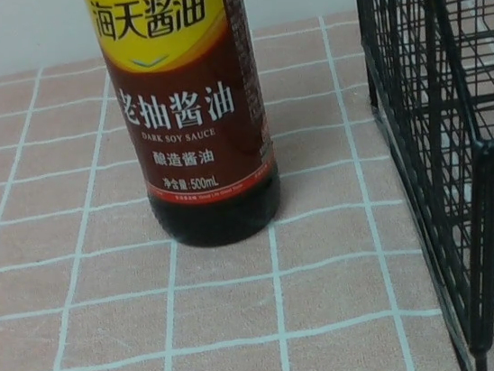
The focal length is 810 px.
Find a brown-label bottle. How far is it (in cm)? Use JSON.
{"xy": [169, 22], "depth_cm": 30.2}
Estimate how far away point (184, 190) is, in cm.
35.8
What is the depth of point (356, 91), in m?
0.472
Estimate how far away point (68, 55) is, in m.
0.560
